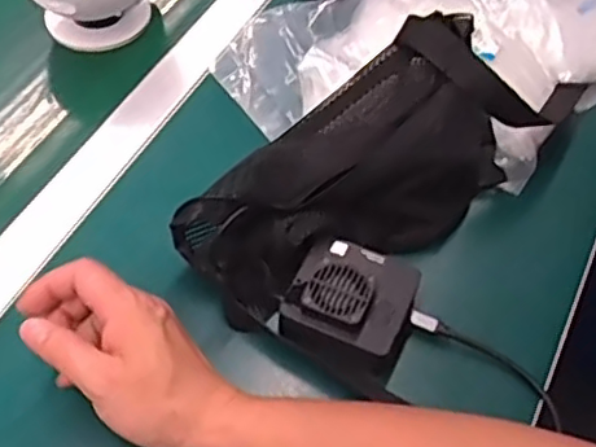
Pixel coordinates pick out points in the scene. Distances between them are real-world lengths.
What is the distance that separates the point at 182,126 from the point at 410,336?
250 millimetres

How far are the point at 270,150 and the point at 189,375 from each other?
0.18 metres

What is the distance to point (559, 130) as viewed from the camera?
615 millimetres

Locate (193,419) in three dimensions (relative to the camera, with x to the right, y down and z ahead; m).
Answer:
(-0.057, 0.107, 0.416)

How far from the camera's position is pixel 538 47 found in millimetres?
631

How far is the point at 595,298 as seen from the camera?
1.06 metres

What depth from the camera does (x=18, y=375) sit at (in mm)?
498

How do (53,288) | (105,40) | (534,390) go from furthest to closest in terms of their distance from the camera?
(105,40) > (534,390) > (53,288)

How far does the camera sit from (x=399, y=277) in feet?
1.65

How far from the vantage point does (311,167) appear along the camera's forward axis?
52.1 centimetres

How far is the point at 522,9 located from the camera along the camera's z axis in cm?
64.8

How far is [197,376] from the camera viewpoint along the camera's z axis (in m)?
0.43

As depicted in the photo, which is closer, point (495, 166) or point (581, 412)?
point (495, 166)

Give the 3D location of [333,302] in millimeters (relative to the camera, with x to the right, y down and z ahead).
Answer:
(23, 50, 486)

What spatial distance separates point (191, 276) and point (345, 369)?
0.408ft

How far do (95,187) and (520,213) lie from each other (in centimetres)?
32.5

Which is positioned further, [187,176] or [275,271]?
[187,176]

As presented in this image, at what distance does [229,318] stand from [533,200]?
0.25 meters

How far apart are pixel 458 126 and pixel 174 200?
0.702ft

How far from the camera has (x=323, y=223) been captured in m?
0.52

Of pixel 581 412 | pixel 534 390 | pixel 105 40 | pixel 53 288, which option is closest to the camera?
pixel 53 288

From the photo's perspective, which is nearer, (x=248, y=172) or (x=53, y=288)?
(x=53, y=288)

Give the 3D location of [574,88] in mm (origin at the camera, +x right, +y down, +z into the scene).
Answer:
(222, -108, 613)
